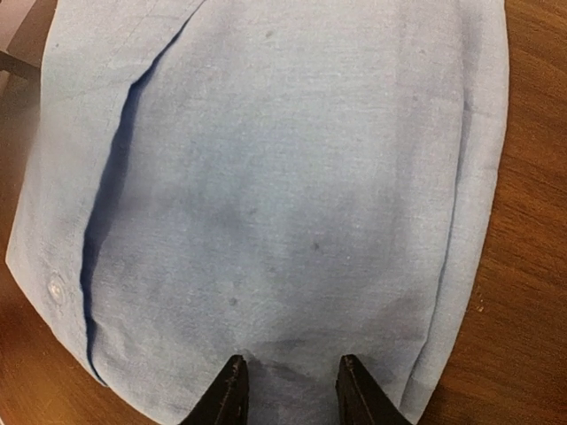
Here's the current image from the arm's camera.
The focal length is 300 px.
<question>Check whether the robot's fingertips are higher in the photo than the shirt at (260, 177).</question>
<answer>No</answer>
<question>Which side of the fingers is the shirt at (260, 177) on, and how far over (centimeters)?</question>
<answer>Left by 1.1 cm</answer>
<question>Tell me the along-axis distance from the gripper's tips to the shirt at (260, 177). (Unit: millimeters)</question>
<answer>37 mm</answer>
